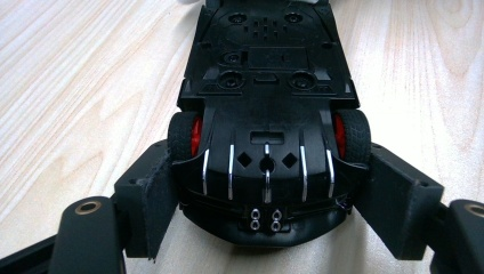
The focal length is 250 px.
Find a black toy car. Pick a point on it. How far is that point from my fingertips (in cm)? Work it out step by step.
Where the fingertips would meet: pixel (263, 153), depth ≈ 11.4 cm
Black toy car: pixel (269, 143), depth ≈ 7.2 cm
Ahead = object depth − fingertip depth = 7.2 − 11.4 = -4.2 cm
Right of the fingertips ≈ -0.1 cm
Down from the fingertips ≈ -0.6 cm
Distance = √(ahead² + right² + down²) = √((-4.2)² + (-0.1)² + (-0.6)²) = 4.2 cm
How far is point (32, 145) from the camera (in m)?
0.141
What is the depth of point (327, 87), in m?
0.082
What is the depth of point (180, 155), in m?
0.078
